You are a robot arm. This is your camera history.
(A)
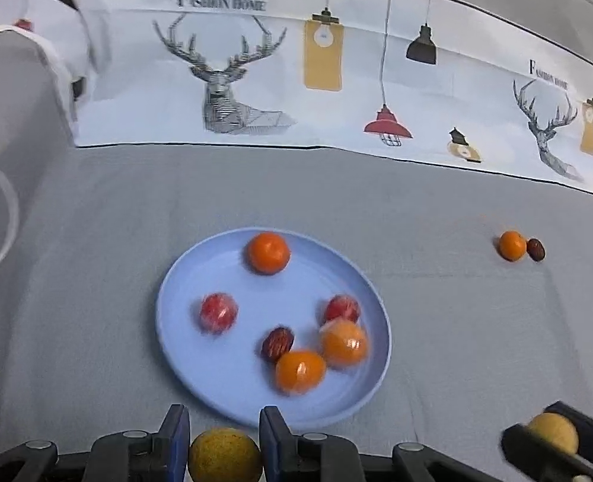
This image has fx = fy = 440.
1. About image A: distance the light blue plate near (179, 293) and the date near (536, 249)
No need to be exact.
My estimate is 46cm.
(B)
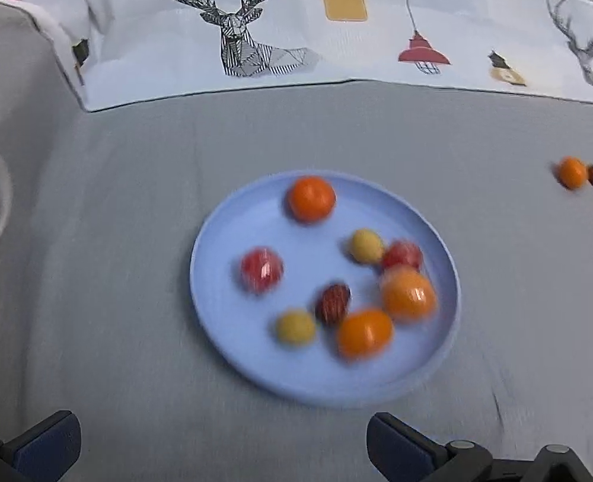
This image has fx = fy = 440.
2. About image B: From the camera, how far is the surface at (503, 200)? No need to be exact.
Maybe 41cm.
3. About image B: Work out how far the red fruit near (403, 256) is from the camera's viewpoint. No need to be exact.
32cm or so.
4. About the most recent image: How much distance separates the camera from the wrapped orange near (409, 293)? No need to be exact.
Estimated at 30cm.
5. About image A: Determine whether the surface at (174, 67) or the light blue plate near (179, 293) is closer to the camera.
The light blue plate near (179, 293) is nearer.
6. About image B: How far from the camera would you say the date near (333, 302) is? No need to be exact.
It's 30cm away.
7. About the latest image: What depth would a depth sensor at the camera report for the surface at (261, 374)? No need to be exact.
Somewhere near 25cm.
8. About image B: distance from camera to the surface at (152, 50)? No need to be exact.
50cm from the camera.
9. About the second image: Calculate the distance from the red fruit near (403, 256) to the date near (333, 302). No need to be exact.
Estimated: 7cm.
